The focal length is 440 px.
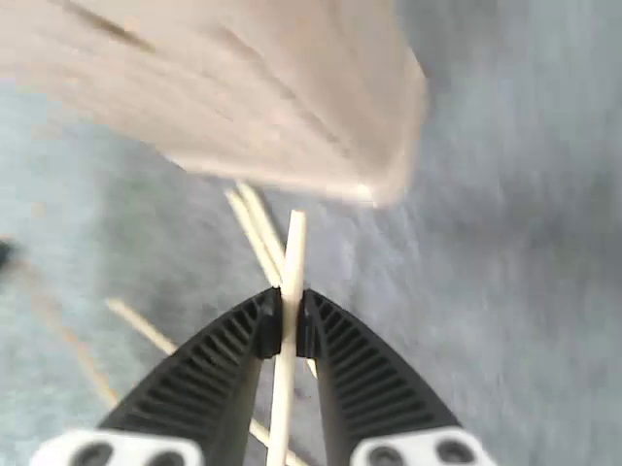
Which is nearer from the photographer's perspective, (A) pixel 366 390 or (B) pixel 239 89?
(A) pixel 366 390

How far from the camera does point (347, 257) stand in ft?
0.70

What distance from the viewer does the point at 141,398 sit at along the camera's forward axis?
8.5cm

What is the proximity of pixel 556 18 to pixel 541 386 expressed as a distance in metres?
0.16

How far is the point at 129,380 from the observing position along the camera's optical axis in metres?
0.25

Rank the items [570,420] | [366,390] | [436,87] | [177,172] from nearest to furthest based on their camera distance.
[366,390]
[570,420]
[436,87]
[177,172]

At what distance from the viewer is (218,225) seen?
24.1cm

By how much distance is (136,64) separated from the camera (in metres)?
0.12

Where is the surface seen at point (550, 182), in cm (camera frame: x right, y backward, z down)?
(9.7, -18.7, -2.2)

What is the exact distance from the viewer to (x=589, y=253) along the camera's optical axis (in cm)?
18.0

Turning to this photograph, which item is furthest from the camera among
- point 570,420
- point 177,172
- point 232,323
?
point 177,172

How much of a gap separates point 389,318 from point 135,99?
13.8 centimetres

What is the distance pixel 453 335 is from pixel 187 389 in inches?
5.35

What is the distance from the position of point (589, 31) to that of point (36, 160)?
0.32 m

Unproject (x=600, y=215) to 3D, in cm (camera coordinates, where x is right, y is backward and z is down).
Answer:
(11.4, -17.9, -0.8)

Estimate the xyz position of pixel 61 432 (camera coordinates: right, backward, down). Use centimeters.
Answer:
(-15.1, -25.5, 11.6)

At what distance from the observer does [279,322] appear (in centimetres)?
12.4

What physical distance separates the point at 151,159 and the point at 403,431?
0.23m

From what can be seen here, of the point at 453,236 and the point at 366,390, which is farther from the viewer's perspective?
the point at 453,236

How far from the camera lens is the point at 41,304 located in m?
0.28

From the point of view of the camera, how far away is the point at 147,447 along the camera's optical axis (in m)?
0.07

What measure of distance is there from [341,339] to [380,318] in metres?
0.10

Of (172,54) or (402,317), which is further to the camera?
(402,317)
